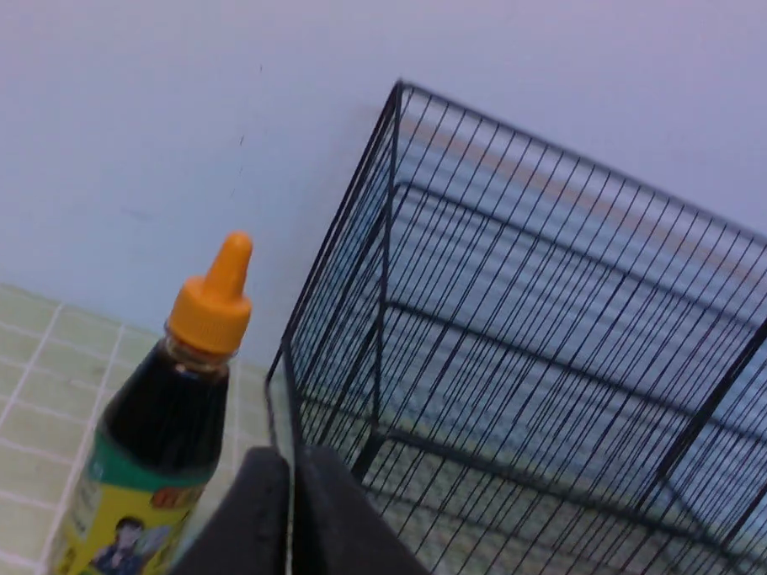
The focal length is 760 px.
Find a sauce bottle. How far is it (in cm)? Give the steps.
Location: (157, 439)
Edges: (109, 402), (221, 444)
Apparent size = √((221 - 109)² + (444 - 402)²) = 120 px
Physical size ≈ 5.0 cm
Distance = focal length × physical size / apparent size = 760 × 5.0 / 120 = 31.7 cm
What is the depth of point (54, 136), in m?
0.522
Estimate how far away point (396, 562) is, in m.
0.082
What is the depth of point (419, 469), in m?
0.571
